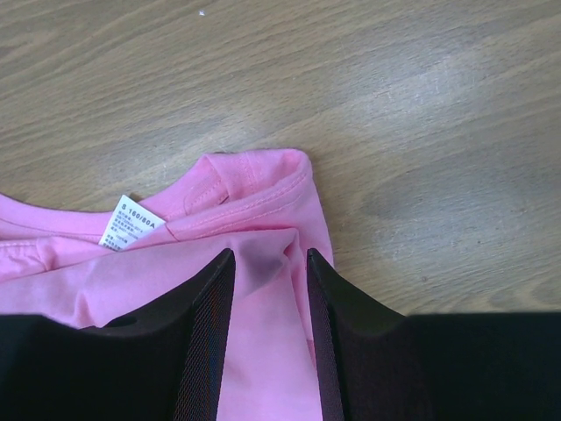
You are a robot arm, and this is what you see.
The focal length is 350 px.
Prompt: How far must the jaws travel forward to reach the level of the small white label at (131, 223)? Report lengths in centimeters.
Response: Around 4.2cm.

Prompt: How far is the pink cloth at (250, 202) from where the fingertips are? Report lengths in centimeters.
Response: Around 3.6cm.

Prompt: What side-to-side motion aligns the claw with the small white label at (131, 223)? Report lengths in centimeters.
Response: Left 8.0cm.

